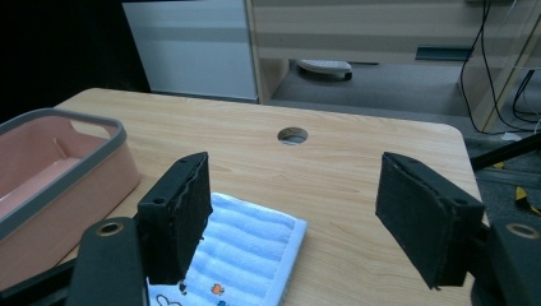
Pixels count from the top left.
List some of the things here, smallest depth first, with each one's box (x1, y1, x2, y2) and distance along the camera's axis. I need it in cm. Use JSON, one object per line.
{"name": "blue folded towel", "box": [148, 193, 306, 306], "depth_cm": 26.9}
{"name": "pink storage basket", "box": [0, 108, 139, 289], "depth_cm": 42.3}
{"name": "black cable", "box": [512, 70, 540, 124], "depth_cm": 122.9}

